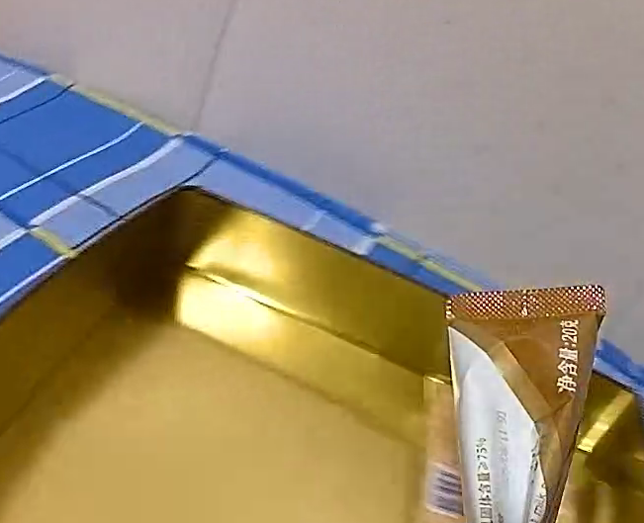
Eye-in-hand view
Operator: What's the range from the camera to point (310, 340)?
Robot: Approx. 32.2 cm
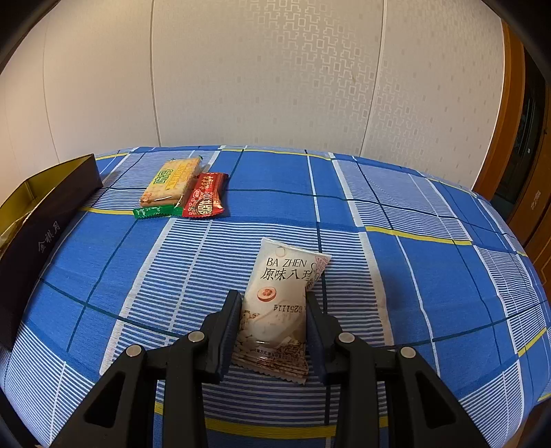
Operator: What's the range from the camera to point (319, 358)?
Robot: Approx. 7.2 cm
